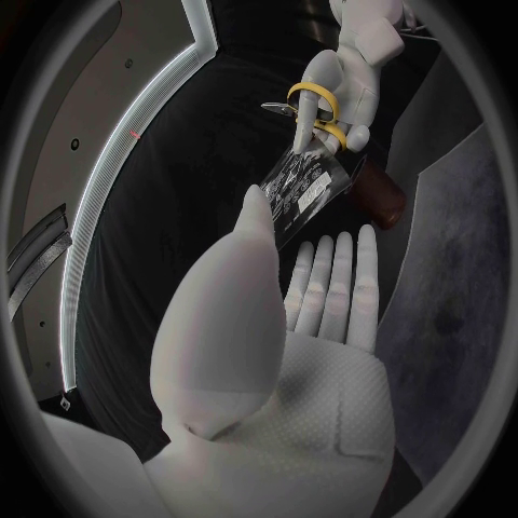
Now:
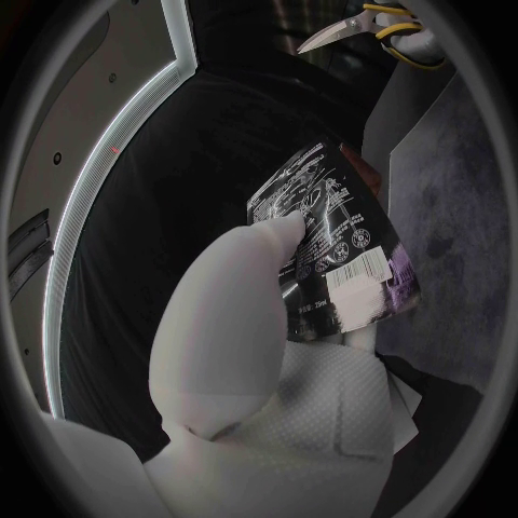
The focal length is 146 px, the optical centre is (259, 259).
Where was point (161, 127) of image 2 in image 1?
[180, 111]
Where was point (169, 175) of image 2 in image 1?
[187, 161]
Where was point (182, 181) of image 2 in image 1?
[200, 169]
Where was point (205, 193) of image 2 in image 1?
[222, 183]
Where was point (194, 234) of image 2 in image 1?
[210, 224]
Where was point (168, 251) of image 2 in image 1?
[184, 238]
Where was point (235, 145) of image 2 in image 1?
[255, 133]
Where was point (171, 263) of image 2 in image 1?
[186, 250]
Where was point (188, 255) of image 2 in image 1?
[203, 244]
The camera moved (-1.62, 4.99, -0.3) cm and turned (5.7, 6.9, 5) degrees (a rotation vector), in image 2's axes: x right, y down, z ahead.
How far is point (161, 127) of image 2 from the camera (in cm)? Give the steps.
In image 1: (180, 111)
Lens distortion: too large to triangulate
Estimated depth ≈ 82.6 cm
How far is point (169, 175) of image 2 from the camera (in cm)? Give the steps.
In image 1: (187, 161)
Lens distortion: too large to triangulate
Estimated depth ≈ 74.3 cm
